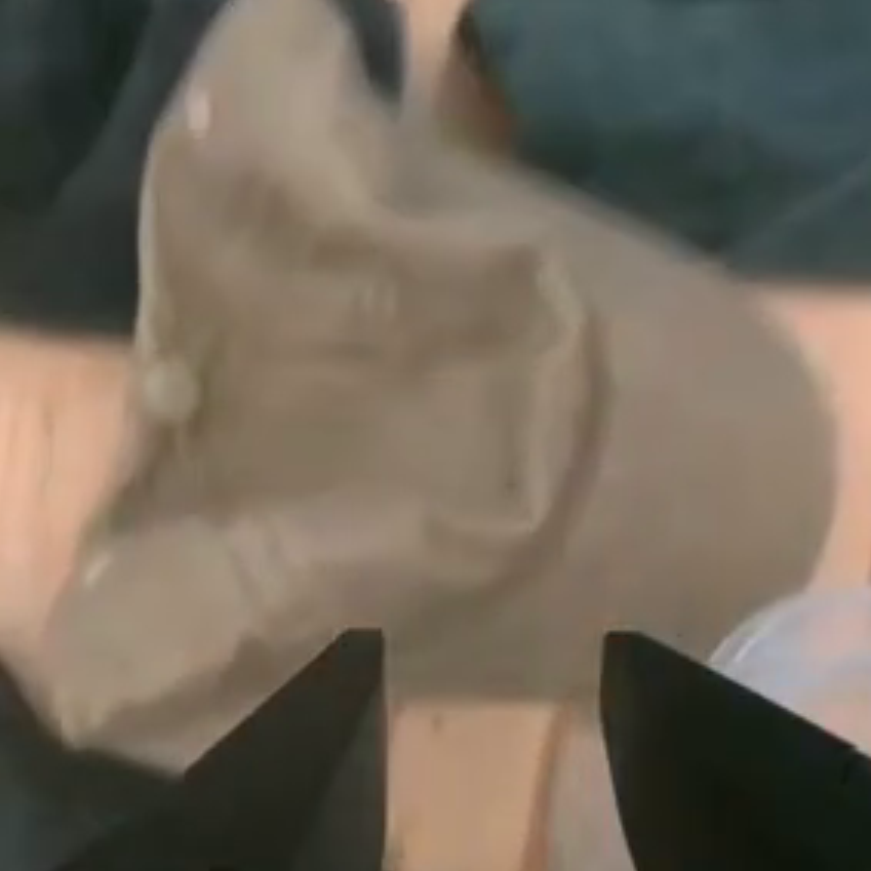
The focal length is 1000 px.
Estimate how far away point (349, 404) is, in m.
0.253
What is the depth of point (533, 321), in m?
0.228
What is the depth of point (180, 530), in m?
0.231
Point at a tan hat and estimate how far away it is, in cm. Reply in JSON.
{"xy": [481, 429], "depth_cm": 23.5}
